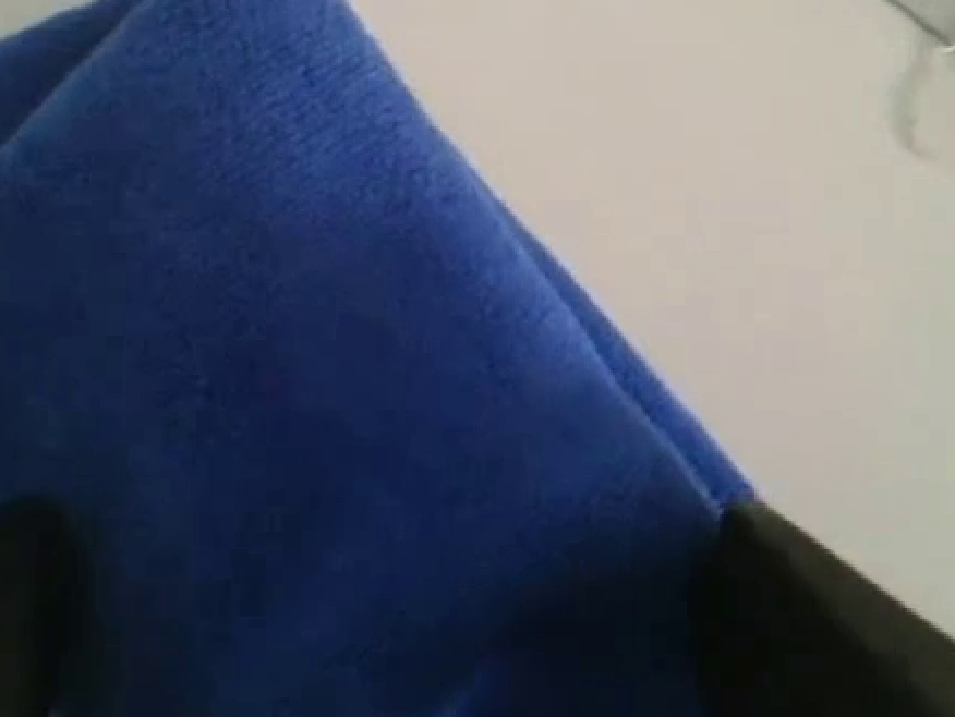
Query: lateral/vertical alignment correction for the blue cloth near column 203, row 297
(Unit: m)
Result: Left by 0.019 metres, then up by 0.034 metres.
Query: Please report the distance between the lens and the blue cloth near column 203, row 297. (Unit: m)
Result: 0.108 metres.
